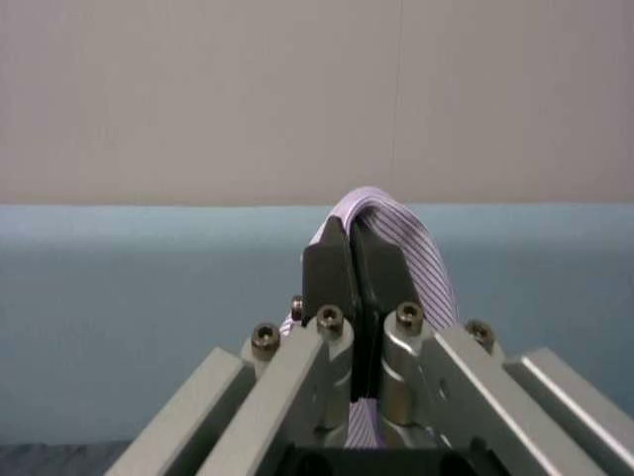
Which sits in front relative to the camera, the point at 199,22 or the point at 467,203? point at 199,22
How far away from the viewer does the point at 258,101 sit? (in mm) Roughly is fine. 630
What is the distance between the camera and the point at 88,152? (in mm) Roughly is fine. 644
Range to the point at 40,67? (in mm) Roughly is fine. 592
